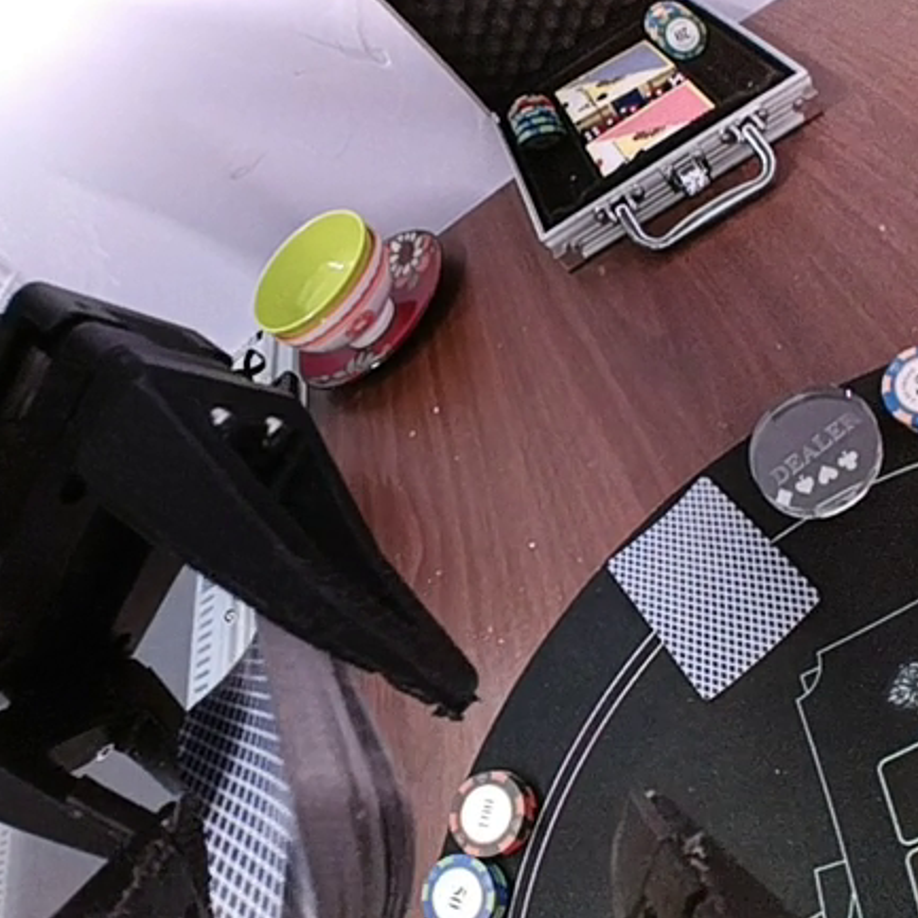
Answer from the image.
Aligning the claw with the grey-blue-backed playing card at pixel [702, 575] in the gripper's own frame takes 125 mm right and 76 mm down.
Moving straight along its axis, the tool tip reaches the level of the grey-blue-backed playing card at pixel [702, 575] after 181 mm.
